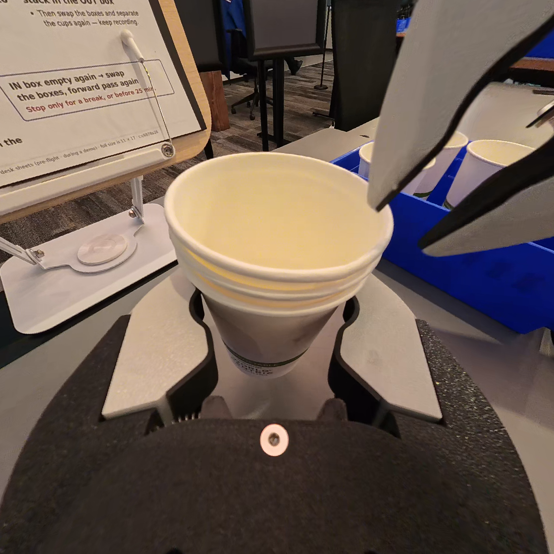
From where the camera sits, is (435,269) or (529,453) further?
(435,269)

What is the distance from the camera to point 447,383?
2.58 inches

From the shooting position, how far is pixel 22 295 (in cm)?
28.1

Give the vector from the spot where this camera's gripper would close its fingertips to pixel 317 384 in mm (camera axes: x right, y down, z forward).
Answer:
(39, 109, 74)

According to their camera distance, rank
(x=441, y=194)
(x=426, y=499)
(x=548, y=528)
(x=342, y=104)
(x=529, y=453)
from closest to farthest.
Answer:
(x=426, y=499) < (x=548, y=528) < (x=529, y=453) < (x=441, y=194) < (x=342, y=104)

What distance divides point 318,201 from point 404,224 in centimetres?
18.9

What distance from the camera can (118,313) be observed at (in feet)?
0.89

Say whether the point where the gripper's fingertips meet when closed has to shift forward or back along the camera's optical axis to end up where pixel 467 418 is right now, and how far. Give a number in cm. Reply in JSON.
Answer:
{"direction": "back", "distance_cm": 8.7}

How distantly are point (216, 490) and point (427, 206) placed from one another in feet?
0.92

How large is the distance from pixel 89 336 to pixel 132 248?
0.439 feet

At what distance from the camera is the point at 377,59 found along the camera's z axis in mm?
992

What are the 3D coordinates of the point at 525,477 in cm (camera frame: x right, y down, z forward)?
(5.1, 4.1, 4.8)

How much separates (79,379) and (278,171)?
12.1 cm

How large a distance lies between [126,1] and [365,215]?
0.28 metres

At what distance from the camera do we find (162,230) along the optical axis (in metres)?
0.36

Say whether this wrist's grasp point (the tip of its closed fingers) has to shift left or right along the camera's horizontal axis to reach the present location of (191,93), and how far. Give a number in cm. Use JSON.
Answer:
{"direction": "left", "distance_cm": 9.0}

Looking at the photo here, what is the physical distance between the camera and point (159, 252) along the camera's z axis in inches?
13.04

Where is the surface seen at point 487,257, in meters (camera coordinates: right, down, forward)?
(0.205, -0.019, 0.227)

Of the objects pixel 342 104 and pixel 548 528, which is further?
pixel 342 104

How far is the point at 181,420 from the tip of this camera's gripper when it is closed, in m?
0.10

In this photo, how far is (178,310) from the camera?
0.09m

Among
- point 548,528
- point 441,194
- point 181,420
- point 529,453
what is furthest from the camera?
point 441,194

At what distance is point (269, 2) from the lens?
0.58 m

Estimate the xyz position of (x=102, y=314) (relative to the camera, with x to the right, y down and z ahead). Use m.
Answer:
(-0.201, 0.043, 0.268)

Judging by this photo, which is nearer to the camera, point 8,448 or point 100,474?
point 100,474

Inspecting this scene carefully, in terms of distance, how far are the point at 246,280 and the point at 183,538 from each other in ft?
0.17

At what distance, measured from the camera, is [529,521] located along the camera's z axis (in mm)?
43
